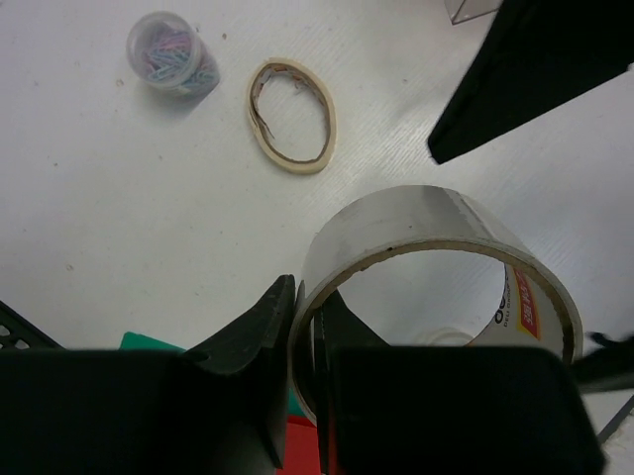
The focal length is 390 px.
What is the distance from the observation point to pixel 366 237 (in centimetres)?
10.9

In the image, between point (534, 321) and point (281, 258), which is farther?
point (281, 258)

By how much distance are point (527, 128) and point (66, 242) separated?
43.5 cm

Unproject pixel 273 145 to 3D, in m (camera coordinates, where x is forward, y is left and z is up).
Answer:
(0.353, 0.042, 0.088)

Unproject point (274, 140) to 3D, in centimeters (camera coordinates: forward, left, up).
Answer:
(35.3, 4.1, 9.4)

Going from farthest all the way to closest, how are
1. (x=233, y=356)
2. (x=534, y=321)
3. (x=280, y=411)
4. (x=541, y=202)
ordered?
(x=541, y=202), (x=534, y=321), (x=280, y=411), (x=233, y=356)

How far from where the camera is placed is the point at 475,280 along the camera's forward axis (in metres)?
0.34

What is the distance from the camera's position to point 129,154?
0.36 m

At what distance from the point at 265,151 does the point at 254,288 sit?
0.401 feet

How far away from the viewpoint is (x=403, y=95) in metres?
0.35

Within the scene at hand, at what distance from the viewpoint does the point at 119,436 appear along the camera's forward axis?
0.098ft

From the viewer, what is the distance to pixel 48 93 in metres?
0.36

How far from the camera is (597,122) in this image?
341 millimetres

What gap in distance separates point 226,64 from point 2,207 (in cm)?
25.1

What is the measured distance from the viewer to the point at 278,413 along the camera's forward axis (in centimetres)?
9.5

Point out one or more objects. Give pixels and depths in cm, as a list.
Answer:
- tape roll (396, 223): 11.0 cm

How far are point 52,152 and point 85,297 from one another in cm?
14.0
